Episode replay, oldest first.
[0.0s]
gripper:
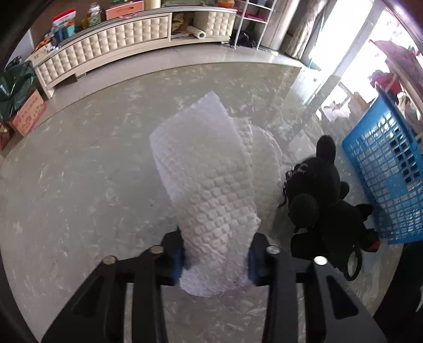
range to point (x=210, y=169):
4 in
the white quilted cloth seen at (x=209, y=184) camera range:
4 in
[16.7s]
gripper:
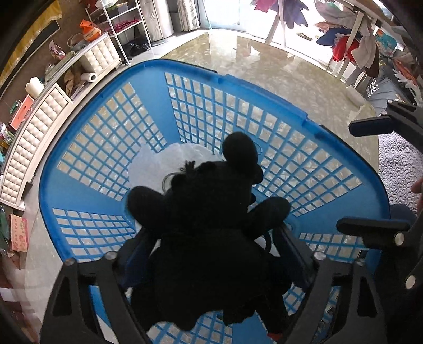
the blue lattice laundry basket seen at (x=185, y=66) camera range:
5 in
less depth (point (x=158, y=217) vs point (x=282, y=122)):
Point (x=158, y=217)
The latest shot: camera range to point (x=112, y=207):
7 in
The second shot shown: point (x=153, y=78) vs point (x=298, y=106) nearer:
Point (x=153, y=78)
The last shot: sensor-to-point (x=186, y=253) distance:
3 in
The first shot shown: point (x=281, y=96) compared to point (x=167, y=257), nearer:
Point (x=167, y=257)
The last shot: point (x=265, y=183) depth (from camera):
7 in
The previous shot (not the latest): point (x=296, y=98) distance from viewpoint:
9 in
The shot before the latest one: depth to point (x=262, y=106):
8 in
